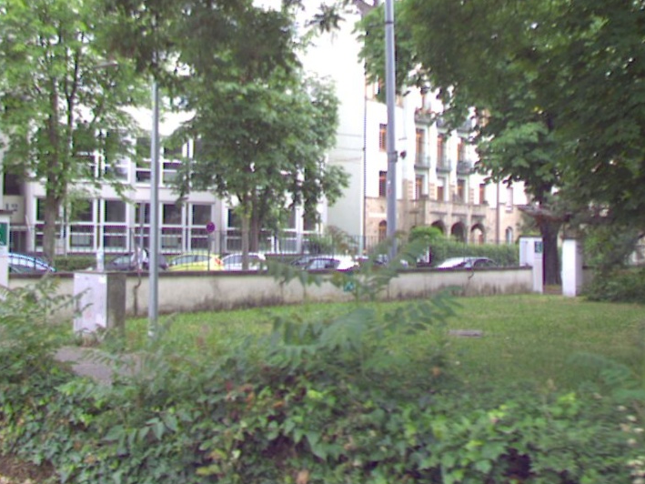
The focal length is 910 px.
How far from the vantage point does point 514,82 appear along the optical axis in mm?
11472

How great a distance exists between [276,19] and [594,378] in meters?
4.18

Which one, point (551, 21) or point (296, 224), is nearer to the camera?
point (551, 21)

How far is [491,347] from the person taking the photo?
1091cm

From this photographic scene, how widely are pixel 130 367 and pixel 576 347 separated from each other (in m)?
5.19

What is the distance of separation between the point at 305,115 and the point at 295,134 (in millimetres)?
759

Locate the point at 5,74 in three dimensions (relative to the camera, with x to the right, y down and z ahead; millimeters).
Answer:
(-12735, -6538, 35718)

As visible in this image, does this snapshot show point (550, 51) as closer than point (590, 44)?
No

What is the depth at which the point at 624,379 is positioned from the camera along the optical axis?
317 inches

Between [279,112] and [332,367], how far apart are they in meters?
16.0

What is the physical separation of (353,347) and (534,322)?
574 centimetres

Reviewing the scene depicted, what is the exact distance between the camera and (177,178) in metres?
53.1

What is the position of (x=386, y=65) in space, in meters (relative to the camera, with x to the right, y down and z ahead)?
(1.56, -4.25, 22.50)

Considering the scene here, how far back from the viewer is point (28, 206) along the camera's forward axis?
1869 inches

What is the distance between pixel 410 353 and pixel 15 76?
28.2m

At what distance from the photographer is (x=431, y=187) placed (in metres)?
71.8

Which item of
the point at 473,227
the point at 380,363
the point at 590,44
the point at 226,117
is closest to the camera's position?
the point at 380,363

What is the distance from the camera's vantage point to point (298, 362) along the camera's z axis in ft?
32.2

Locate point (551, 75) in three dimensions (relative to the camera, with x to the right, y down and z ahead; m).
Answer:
(3.34, -2.38, 13.37)

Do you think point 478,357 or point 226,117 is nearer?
point 478,357

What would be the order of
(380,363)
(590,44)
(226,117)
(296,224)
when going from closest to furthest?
(380,363) → (590,44) → (226,117) → (296,224)

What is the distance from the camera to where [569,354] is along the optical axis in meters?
10.2

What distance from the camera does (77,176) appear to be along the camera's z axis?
41.9 metres
